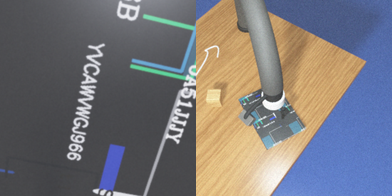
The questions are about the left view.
**depth from camera for the spot at column 12, row 90
In inches, please. Tell me briefly.**
That's 4.8 in.

**I'd like the distance from the camera to the book located at column 134, row 94. In inches, please. Tell me briefly.**
Somewhere near 4.7 in.

**What's the camera depth reading for the spot at column 171, row 22? In inches, please. Tell me briefly.**
4.1 in.

**Could you tell me how far apart the book located at column 134, row 94 and the spot at column 163, row 95 really are? In inches, please. Tell me briefly.**
Around 0.4 in, point to point.

**distance from the spot at column 28, row 6 to the spot at column 88, row 97? In inches, please. Tell me briefly.**
My estimate is 1.4 in.

**Tell me the distance from the viewpoint to the spot at column 97, row 88. In inches, please. Tell me briefly.**
Looks like 4.7 in.

**The spot at column 38, row 112 is how far from the camera? In inches, please. Tell me briefly.**
Close to 5.0 in.

**What's the distance to the spot at column 88, row 97 from the camera position? In inches, please. Tell me briefly.**
I'd estimate 4.8 in.

